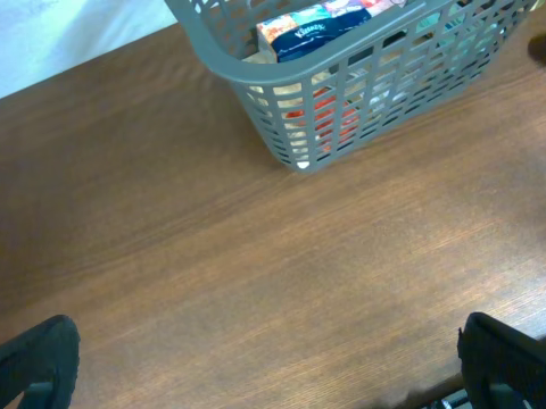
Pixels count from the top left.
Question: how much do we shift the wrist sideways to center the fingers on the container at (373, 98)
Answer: Looks like 4.1 inches to the right.

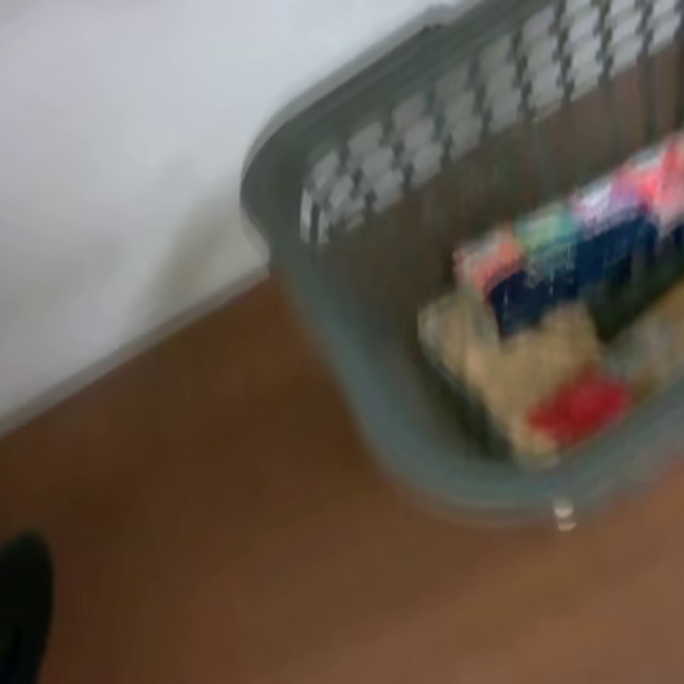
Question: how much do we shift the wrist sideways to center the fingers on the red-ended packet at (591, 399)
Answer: Looks like 5.7 inches to the right.

